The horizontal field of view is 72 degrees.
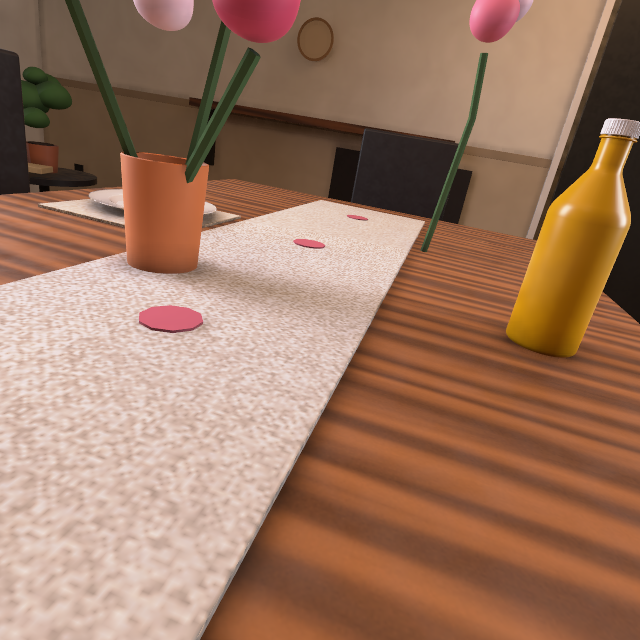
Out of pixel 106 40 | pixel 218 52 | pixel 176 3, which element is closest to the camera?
pixel 176 3

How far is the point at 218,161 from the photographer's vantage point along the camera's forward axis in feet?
10.676

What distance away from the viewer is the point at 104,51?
3.258 metres

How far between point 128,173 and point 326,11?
112.00 inches

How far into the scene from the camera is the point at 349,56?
110.81 inches

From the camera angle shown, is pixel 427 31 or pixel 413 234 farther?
pixel 427 31

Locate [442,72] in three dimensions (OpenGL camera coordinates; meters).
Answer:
(0.749, 1.512, -2.700)

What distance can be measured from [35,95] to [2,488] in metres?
2.581

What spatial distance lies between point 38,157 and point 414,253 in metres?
2.200

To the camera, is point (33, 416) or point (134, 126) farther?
point (134, 126)

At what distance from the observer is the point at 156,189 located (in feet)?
1.787

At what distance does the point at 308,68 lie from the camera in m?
2.905

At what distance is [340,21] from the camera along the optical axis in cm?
276.6

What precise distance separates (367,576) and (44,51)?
440.4 centimetres

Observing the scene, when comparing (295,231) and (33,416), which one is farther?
(295,231)

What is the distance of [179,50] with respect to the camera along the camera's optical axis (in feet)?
10.180

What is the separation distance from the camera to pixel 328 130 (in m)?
2.964

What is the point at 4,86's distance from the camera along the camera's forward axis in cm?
117.1

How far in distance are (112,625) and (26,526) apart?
2.87 inches

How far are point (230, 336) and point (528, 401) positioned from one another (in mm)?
307

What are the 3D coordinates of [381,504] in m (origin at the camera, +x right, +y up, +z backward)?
(0.039, -0.118, -0.281)

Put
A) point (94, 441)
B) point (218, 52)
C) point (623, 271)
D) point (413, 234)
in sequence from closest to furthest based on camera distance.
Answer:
point (94, 441)
point (218, 52)
point (413, 234)
point (623, 271)

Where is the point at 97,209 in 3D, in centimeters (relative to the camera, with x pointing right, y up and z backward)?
(-44.6, 22.1, -88.5)
